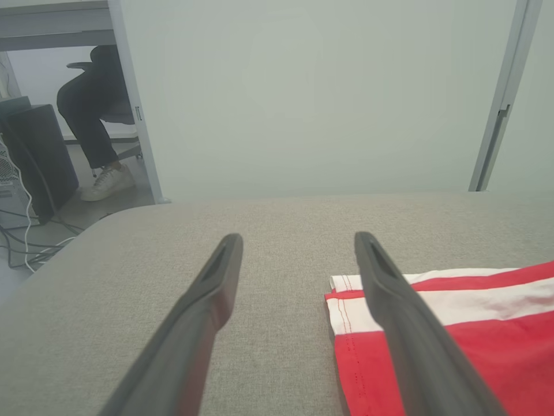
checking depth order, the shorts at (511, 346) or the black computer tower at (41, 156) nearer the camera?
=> shorts
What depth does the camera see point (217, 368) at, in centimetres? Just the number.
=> 22.9
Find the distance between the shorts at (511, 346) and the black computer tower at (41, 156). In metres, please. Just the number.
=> 1.692
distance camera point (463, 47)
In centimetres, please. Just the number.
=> 69.0
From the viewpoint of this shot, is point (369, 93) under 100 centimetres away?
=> yes
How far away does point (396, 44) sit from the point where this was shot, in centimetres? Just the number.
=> 69.7
